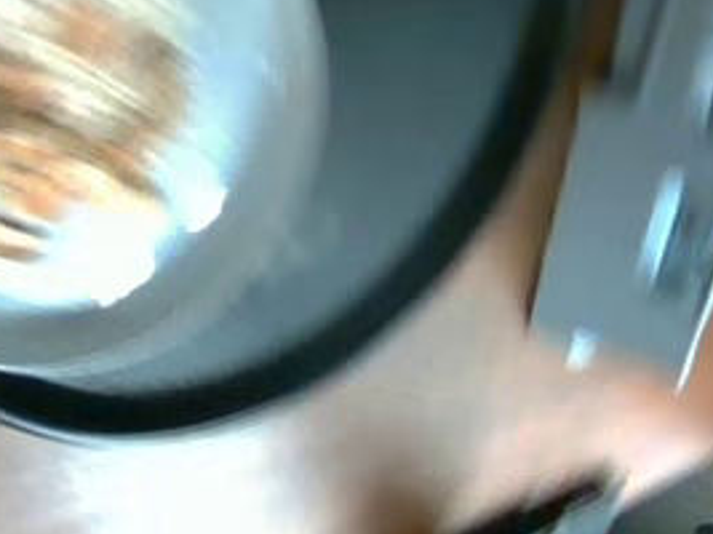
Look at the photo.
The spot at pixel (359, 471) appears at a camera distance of 0.51 m.
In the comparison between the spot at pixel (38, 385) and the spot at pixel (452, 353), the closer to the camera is the spot at pixel (38, 385).
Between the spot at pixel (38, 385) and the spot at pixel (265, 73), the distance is 0.15 m.
